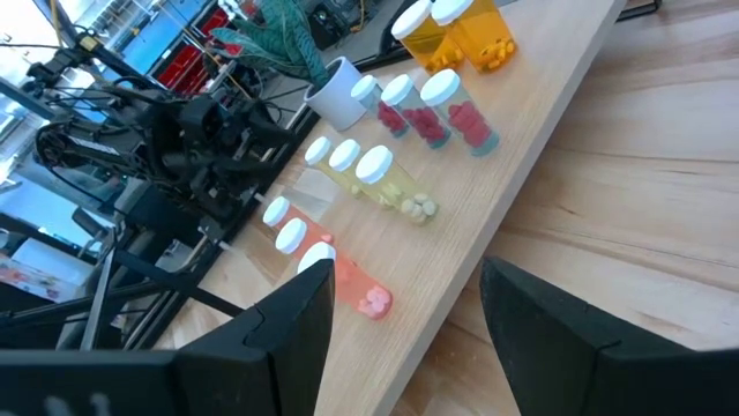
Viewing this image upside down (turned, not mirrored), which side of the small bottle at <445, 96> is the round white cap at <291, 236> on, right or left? Right
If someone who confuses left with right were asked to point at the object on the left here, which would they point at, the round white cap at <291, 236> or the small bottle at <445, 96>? The small bottle
